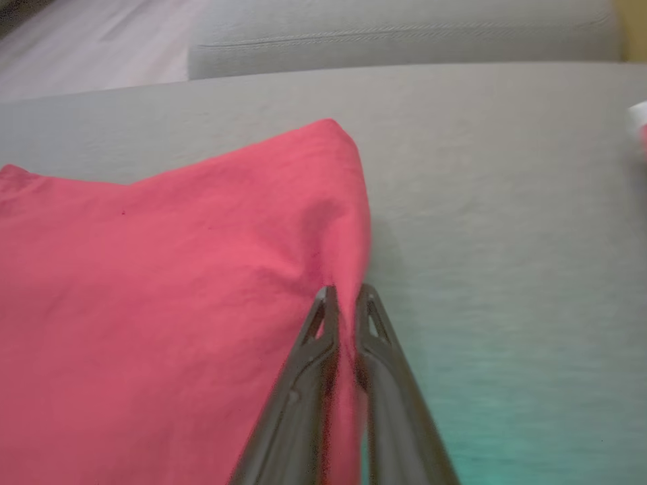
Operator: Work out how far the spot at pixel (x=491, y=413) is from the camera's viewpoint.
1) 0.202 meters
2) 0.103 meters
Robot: 2)
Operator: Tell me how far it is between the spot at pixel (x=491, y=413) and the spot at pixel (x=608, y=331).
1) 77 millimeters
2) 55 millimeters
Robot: 2)
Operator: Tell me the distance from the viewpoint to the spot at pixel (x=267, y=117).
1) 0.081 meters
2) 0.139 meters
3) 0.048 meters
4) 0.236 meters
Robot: 4)
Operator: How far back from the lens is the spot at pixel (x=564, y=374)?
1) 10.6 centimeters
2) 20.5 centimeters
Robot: 1)
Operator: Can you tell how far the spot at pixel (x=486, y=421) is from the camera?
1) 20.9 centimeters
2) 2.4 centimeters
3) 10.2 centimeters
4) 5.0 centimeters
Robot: 3)
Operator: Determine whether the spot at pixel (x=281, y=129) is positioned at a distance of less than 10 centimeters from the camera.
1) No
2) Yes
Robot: 1)
